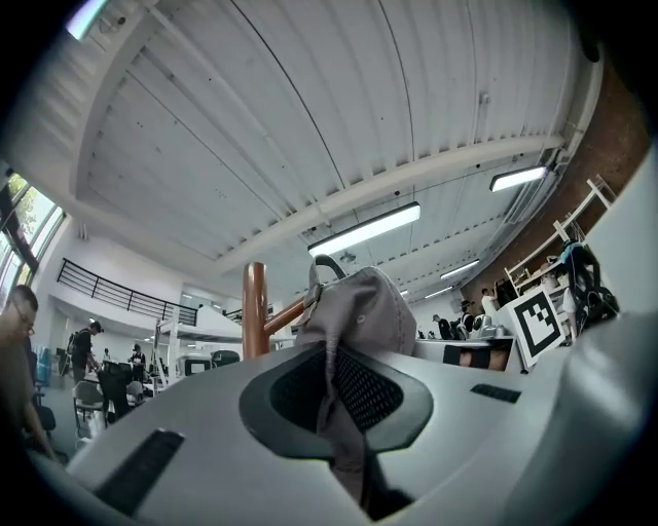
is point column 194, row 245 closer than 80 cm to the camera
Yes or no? No
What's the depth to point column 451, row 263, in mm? Somewhere near 3806 mm.
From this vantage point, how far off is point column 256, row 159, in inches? 39.7 in from the camera.
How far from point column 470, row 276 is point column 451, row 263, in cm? It comes to 148.1 cm.
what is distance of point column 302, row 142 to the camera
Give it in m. Looks like 0.982 m.
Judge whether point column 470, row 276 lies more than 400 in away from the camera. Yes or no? No
